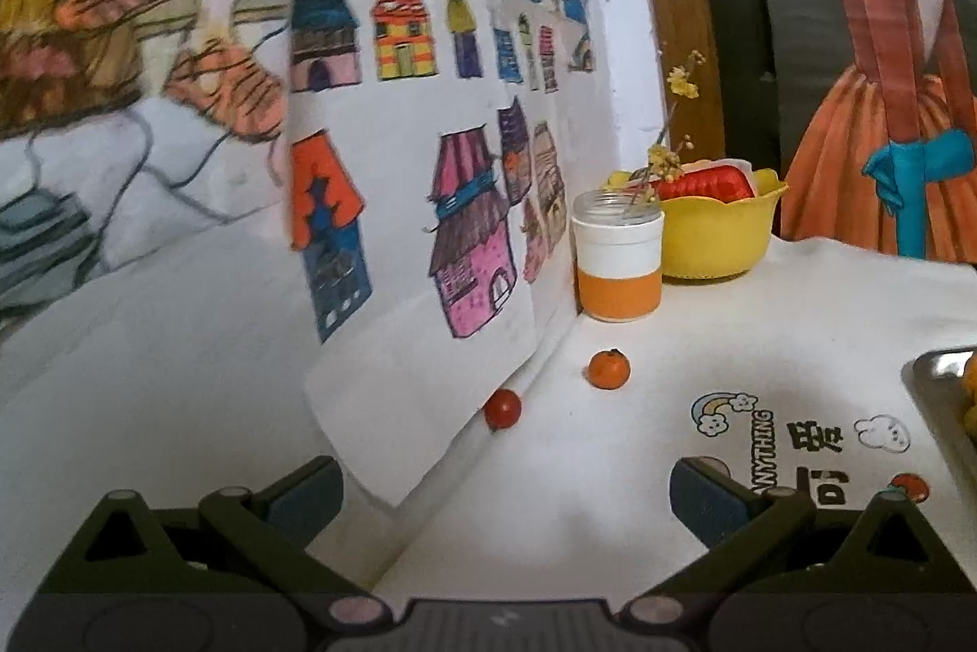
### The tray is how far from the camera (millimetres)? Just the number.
269

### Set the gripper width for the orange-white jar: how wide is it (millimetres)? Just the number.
74

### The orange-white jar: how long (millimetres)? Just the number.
119

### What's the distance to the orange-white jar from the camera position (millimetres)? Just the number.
414

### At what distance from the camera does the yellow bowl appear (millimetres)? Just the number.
461

